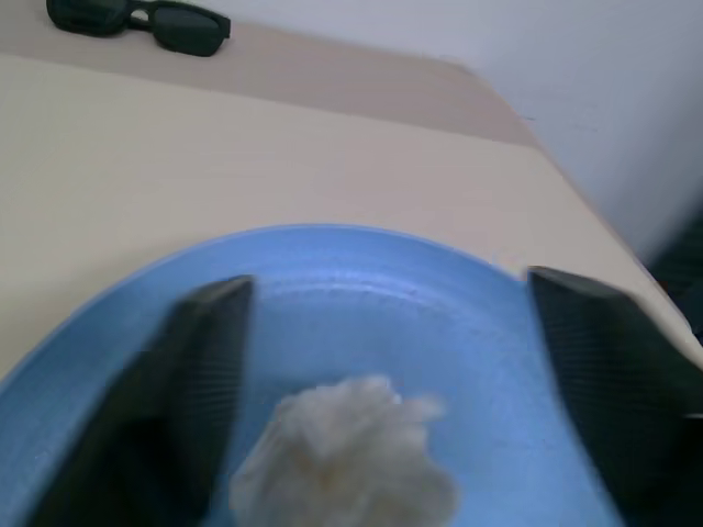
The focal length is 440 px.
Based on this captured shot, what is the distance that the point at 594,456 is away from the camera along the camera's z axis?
7.2cm

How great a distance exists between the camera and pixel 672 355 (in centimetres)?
6.3

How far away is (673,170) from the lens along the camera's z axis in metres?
0.788

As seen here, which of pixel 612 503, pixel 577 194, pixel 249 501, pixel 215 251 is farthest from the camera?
pixel 577 194

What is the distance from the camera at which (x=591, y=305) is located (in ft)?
0.248

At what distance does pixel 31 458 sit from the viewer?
99 mm

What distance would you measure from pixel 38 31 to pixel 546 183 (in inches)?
16.23

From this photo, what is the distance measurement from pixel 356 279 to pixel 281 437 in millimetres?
82

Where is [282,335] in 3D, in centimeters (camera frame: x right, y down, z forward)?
(-2.2, 2.7, 15.4)

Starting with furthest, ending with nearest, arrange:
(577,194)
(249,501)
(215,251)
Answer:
(577,194) → (215,251) → (249,501)

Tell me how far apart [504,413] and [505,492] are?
29 mm

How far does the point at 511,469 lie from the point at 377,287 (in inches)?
3.23

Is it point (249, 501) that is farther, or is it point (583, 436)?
point (249, 501)

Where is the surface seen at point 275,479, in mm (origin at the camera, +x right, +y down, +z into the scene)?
(-17, 53, 104)

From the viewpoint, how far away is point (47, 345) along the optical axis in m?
0.114

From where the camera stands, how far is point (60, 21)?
0.332 metres

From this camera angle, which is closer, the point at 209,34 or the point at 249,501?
the point at 249,501

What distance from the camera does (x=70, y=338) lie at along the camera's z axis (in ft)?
0.380

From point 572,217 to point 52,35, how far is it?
0.415m

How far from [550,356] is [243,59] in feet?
1.249

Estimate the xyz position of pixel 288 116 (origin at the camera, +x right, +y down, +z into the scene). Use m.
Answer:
(-0.042, -0.105, 0.316)

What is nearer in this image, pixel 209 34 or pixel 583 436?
pixel 583 436

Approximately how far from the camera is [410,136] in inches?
13.39
